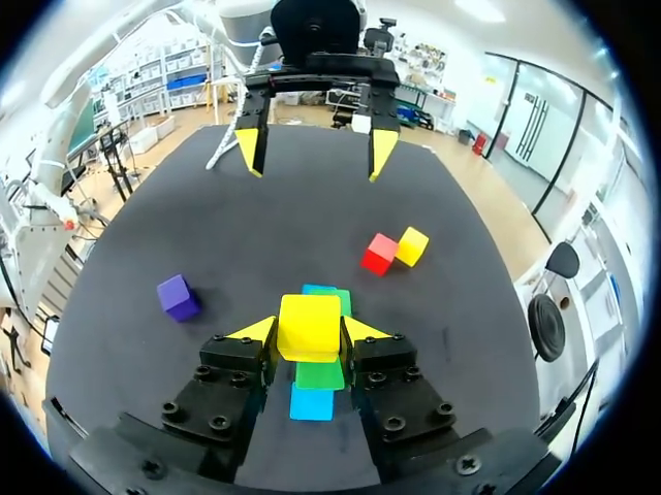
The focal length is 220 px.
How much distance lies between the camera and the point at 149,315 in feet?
0.561

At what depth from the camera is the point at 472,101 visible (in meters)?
2.956

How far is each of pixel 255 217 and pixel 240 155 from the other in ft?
0.628

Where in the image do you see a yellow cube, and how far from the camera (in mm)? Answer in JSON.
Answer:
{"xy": [311, 327], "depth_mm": 94}

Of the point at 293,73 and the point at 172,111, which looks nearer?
the point at 293,73

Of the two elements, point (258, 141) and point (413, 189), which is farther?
point (413, 189)

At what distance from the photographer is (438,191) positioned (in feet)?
1.254

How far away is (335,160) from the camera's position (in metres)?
0.406

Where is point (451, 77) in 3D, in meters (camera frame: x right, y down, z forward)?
(2.665, -3.175, 2.743)

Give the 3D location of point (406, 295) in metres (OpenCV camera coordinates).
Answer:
(0.101, 0.063, 0.224)

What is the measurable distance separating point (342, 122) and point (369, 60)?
111.44 inches

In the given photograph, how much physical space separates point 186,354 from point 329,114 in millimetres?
3496

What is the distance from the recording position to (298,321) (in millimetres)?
96

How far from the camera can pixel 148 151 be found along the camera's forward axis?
6.505 feet

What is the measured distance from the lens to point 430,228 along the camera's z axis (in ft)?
0.998

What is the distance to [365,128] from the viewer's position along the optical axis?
2.074 metres

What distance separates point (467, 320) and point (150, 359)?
0.348m

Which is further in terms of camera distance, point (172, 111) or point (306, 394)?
point (172, 111)

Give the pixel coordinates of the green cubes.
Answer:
(319,374)
